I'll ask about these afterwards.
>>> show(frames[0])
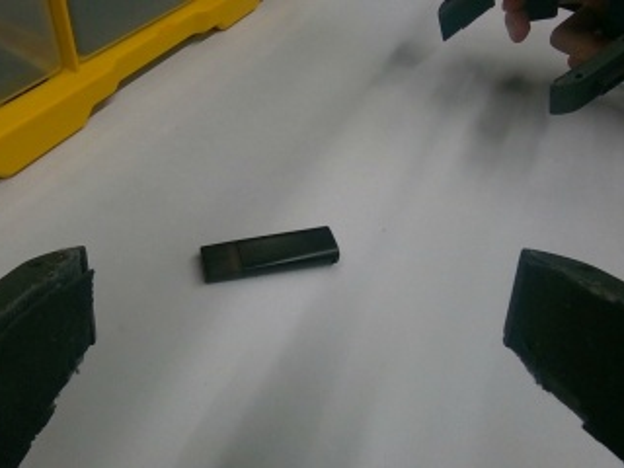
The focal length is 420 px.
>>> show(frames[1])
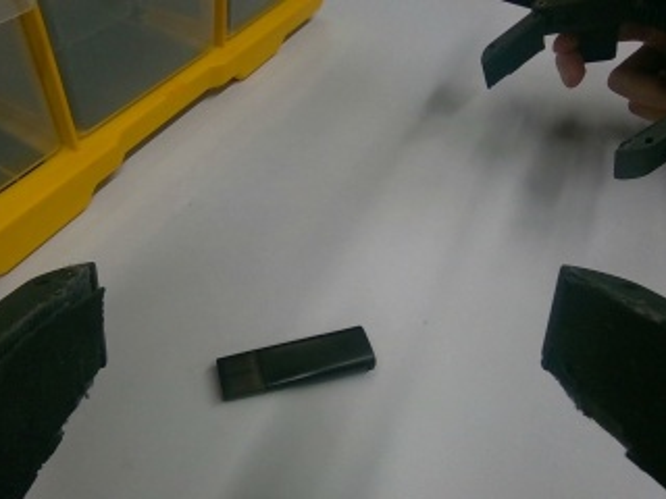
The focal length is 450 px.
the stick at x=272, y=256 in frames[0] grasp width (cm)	1.6
